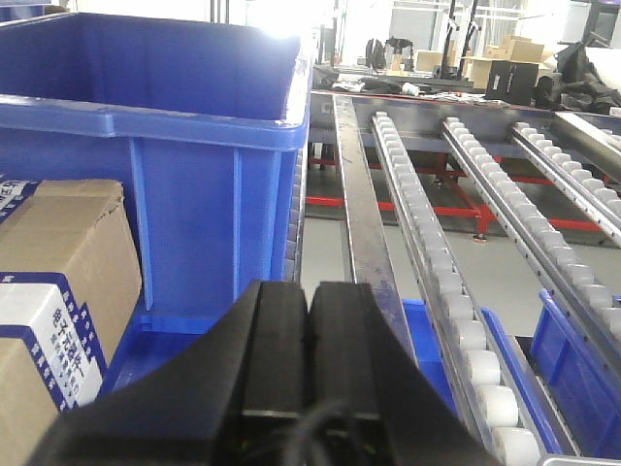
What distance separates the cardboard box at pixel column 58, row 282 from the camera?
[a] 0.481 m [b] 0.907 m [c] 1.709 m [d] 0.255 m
[d] 0.255 m
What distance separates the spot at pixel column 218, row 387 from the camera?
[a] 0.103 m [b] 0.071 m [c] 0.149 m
[b] 0.071 m
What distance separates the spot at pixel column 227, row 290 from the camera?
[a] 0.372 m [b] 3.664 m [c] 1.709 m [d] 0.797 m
[a] 0.372 m
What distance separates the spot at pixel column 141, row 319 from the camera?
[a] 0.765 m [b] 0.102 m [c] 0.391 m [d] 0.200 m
[c] 0.391 m
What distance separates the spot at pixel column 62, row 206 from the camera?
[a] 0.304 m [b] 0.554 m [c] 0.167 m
[a] 0.304 m
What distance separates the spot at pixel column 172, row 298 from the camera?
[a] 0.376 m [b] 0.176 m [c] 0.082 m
[a] 0.376 m
